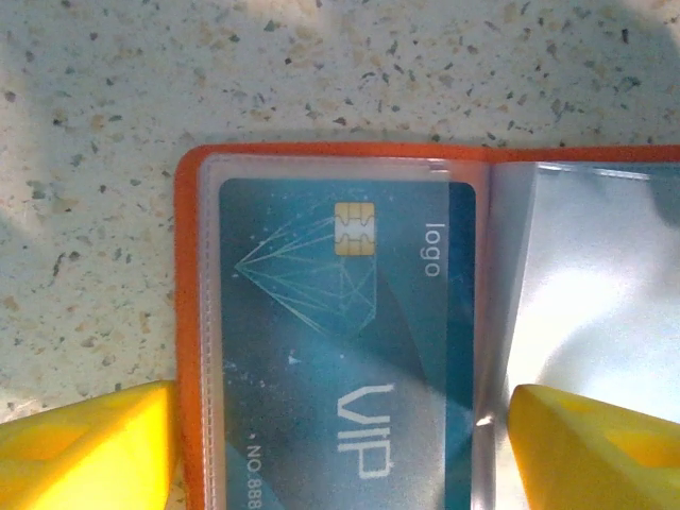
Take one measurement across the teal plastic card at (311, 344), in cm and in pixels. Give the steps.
Actual size ≈ 5.4 cm
Endpoints: (222, 344), (472, 344)
Size in the image = 472 - 222 = 250 px
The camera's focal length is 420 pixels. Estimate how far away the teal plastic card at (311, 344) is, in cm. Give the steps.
Depth = focal length * actual size / size in the image = 420 * 5.4 / 250 = 9.1 cm
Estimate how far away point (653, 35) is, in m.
0.10
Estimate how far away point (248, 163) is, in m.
0.09
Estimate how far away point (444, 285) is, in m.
0.09
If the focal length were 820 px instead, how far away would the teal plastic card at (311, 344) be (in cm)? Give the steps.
Depth = focal length * actual size / size in the image = 820 * 5.4 / 250 = 17.7 cm
